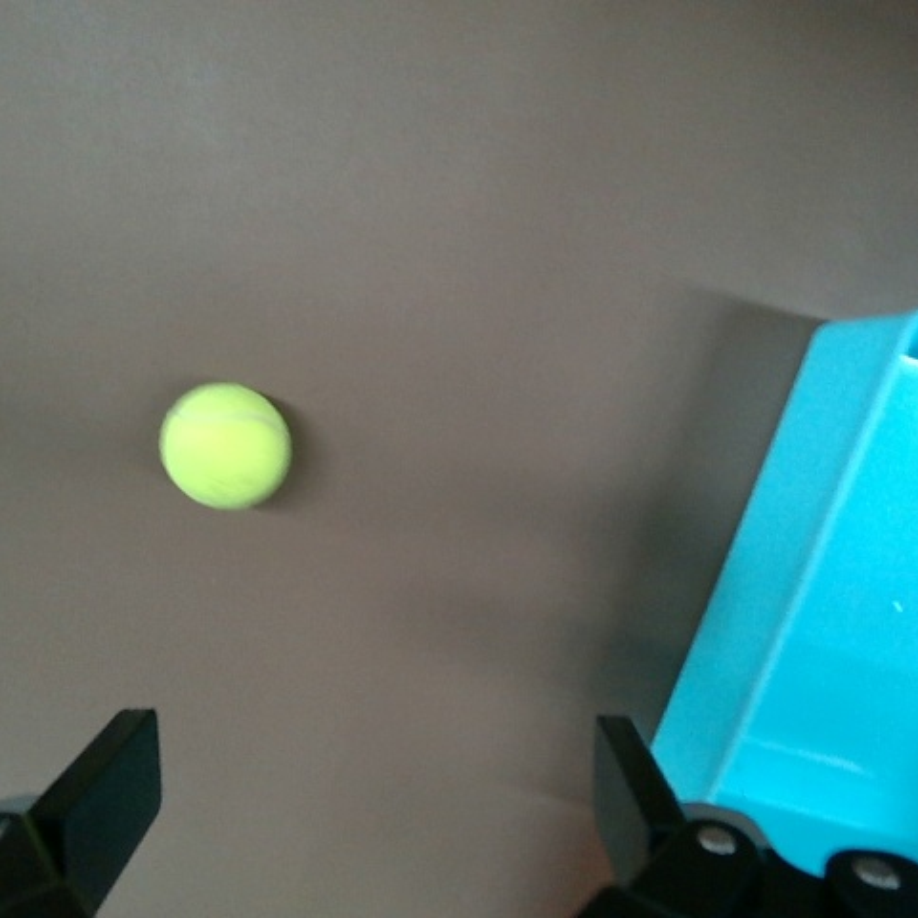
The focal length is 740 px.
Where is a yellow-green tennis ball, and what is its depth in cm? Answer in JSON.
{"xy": [224, 440], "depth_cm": 39.9}
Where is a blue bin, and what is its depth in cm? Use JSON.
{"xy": [853, 706], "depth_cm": 48.0}
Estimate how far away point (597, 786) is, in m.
0.145
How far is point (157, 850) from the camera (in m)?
0.515
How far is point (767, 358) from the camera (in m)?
0.432
